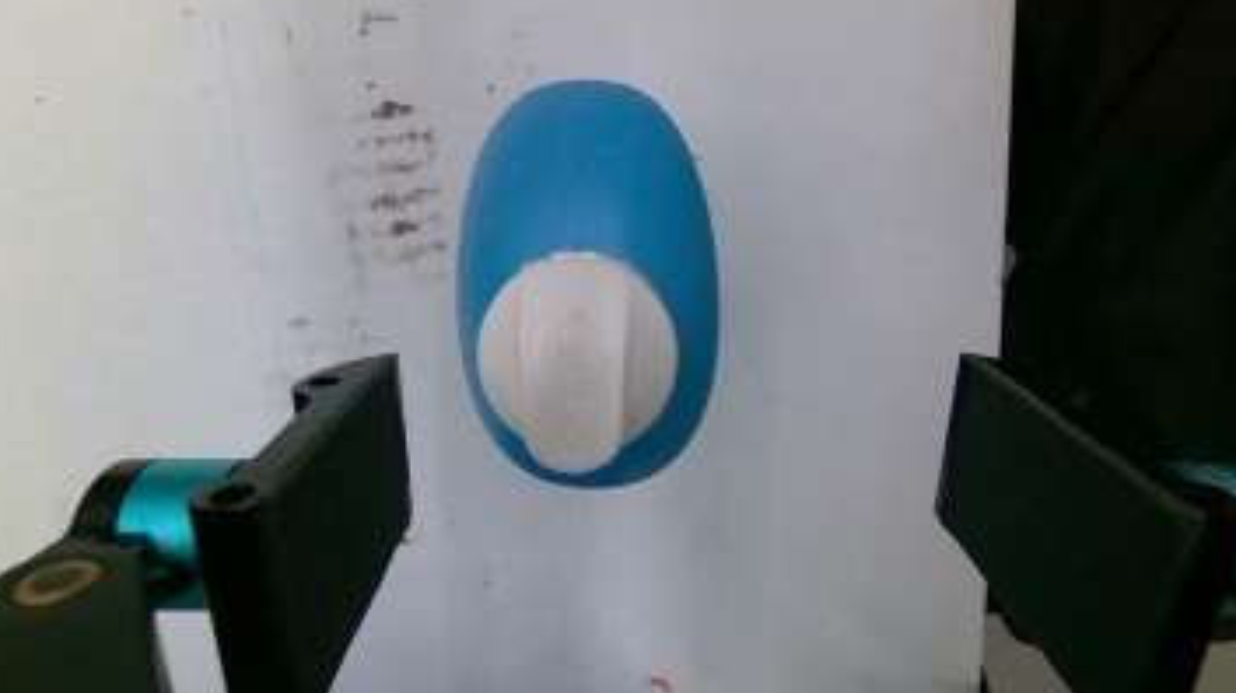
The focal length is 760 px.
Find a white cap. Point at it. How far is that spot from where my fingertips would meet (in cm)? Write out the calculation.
Where the fingertips would meet: at (674, 435), depth ≈ 11.4 cm
White cap: at (575, 365), depth ≈ 11.5 cm
Forward = object depth − fingertip depth = 11.5 − 11.4 = 0.1 cm
Right of the fingertips ≈ -1.5 cm
Down from the fingertips ≈ -1.0 cm
Straight-line distance = √(forward² + right² + down²) = √(0.1² + (-1.5)² + (-1.0)²) = 1.8 cm
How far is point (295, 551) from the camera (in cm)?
7.3
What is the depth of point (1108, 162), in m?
0.323
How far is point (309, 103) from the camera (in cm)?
29.6
